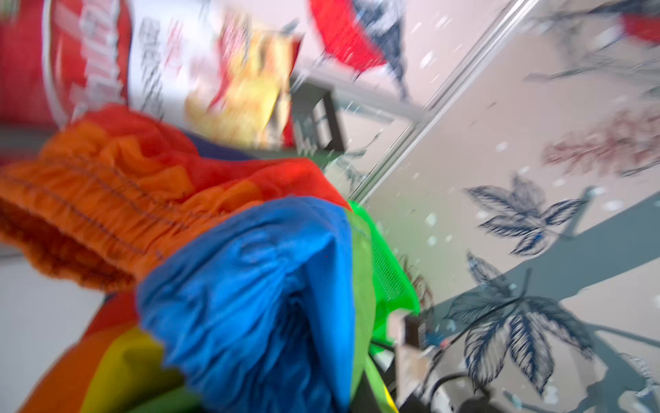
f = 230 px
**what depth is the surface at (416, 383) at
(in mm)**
Roughly 277 millimetres.

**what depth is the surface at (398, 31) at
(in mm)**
Roughly 453 millimetres.

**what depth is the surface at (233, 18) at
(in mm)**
Roughly 237 millimetres.

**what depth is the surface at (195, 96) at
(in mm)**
Roughly 246 millimetres.

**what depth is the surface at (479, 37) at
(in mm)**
Roughly 552 millimetres.

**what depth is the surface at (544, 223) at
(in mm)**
Roughly 505 millimetres.

